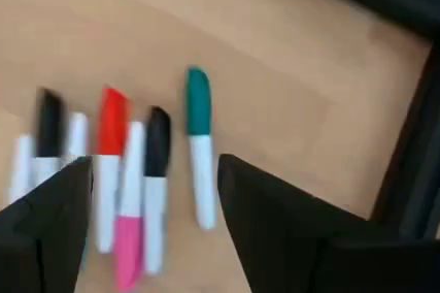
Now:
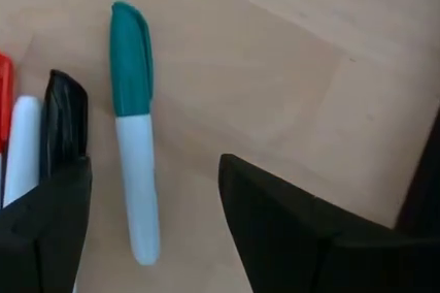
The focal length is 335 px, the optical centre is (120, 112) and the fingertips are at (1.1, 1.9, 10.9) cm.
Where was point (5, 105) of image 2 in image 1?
[124, 127]
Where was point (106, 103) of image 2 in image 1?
[182, 127]
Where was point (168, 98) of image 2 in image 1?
[222, 125]
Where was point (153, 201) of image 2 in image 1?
[212, 189]
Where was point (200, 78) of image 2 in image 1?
[243, 114]
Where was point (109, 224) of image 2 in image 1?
[182, 202]
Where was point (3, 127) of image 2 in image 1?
[122, 140]
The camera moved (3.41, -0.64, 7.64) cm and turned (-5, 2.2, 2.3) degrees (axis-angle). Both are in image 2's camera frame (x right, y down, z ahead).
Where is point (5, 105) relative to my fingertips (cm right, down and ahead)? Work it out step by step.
Same point in image 1: (124, 127)
Lens distortion: small
Corrected for the turn = (124, 127) rotated by (5, -2.2, -2.3) degrees = (111, 98)
Shift in x = 111 − 5 = 106 px
Pixels from centre = 111 − 120 = -9 px
Depth = (focal length × move right − pixels from centre × move ahead) / shift = (335 × 3.41 − (-9) × 7.64) / 106 = (1142.35 − (-68.76)) / 106 = 1211.11 / 106 = 11.4 cm
Right of the camera = (x − centre x) × depth / focal length = (5 − 120) × 11.4 / 335 = -3.9 cm
Down from the camera = (y − centre y) × depth / focal length = (105 − 112) × 11.4 / 335 = -0.2 cm
Offset = (right, down, depth) − fingertips = (-3.9, -0.2, 11.4) − (1.1, 1.9, 10.9) = (-5.0, -2.1, 0.5) cm
Between the fingers? maybe
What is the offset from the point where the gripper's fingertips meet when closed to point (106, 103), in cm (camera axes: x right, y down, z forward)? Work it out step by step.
Same point in image 1: (182, 127)
Lens distortion: small
Corrected for the turn = (182, 127) rotated by (5, -2.2, -2.3) degrees = (169, 96)
Shift in x = 169 − 106 = 63 px
Pixels from centre = 169 − 120 = 49 px
Depth = (focal length × move right − pixels from centre × move ahead) / shift = (335 × 3.41 − 49 × 7.64) / 63 = (1142.35 − 374.36) / 63 = 767.99 / 63 = 12.2 cm
Right of the camera = (x − centre x) × depth / focal length = (106 − 120) × 12.2 / 335 = -0.5 cm
Down from the camera = (y − centre y) × depth / focal length = (103 − 112) × 12.2 / 335 = -0.3 cm
Offset = (right, down, depth) − fingertips = (-0.5, -0.3, 12.2) − (1.1, 1.9, 10.9) = (-1.6, -2.2, 1.3) cm
Between the fingers? no
